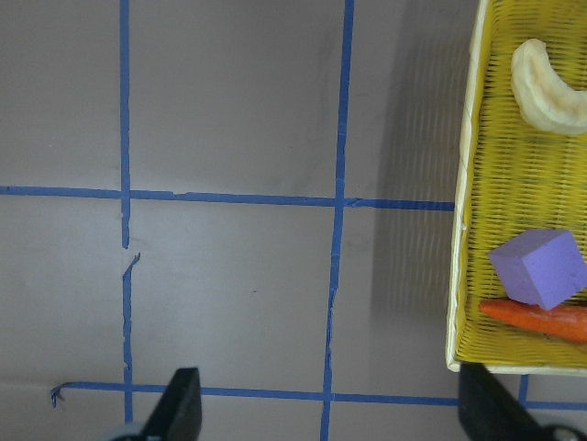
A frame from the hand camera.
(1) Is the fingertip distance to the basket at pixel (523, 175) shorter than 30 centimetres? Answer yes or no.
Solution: No.
